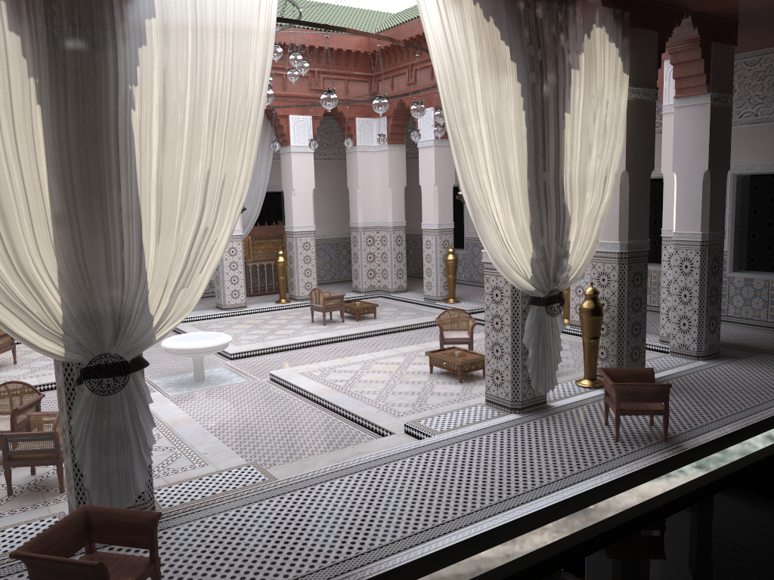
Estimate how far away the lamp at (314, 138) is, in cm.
540.8
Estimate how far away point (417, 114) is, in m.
4.826
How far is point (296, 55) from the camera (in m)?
3.752
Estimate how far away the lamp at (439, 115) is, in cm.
456.4
